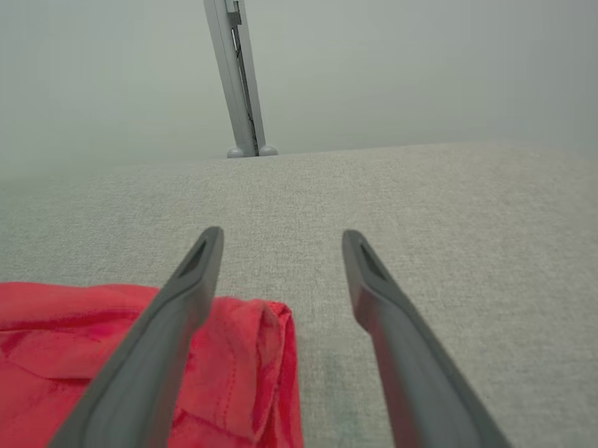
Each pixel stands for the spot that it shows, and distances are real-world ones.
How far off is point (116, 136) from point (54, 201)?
1.298ft

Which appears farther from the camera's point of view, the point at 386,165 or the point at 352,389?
the point at 386,165

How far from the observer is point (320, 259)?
20.2 centimetres

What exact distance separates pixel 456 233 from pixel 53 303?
0.25 meters

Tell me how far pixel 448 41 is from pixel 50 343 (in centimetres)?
62.3

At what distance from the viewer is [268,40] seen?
507 millimetres

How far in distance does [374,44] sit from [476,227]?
16.31 inches

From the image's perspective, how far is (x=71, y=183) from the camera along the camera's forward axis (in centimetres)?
33.9

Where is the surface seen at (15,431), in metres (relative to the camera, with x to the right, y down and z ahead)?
(-0.133, 0.098, 0.130)

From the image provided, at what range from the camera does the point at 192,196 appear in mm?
279

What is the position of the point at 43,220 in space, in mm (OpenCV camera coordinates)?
(-238, -3, 267)

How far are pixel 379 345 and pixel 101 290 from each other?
0.517 feet

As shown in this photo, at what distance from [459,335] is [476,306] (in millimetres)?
23

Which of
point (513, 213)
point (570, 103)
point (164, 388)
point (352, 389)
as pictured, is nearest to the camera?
point (164, 388)

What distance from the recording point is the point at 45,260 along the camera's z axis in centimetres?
22.0

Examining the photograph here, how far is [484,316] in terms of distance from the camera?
164mm

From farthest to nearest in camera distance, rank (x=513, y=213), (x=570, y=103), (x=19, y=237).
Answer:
(x=570, y=103) → (x=19, y=237) → (x=513, y=213)

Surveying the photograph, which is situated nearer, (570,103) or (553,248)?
(553,248)

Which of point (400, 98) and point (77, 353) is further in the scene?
point (400, 98)

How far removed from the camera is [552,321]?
0.16 meters

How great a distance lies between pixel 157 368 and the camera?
0.194 ft

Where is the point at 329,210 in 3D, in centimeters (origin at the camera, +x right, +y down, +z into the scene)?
(2.4, -1.2, 24.6)

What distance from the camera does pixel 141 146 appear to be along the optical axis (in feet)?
2.11
